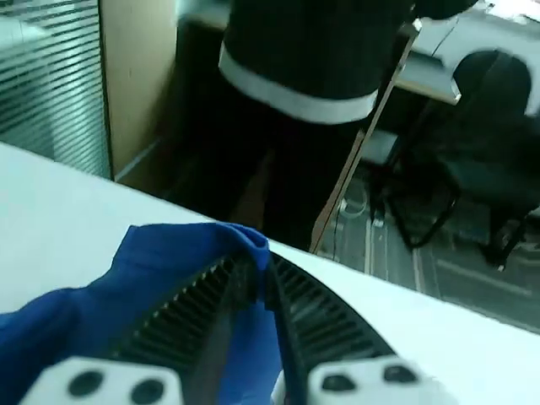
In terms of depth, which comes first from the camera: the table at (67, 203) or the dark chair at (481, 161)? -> The table
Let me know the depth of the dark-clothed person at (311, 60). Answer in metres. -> 0.77 m
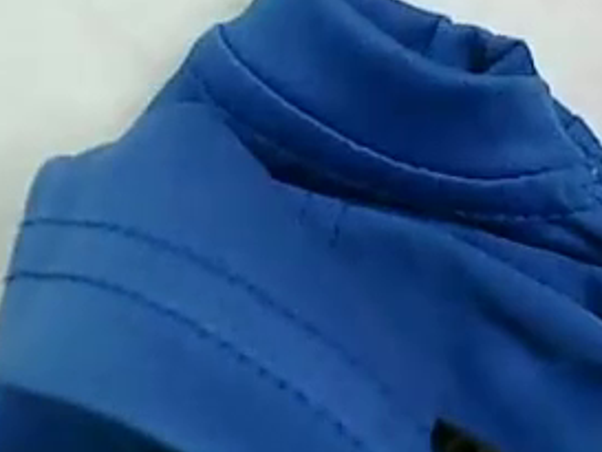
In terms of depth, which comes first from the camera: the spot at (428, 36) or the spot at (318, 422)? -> The spot at (318, 422)
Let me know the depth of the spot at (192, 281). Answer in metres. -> 0.12 m
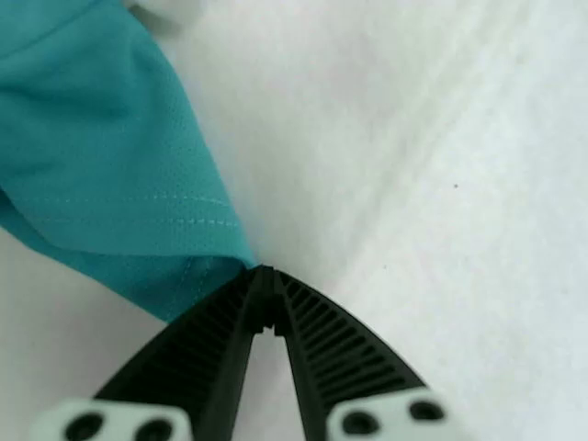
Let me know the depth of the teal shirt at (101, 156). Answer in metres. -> 0.11 m
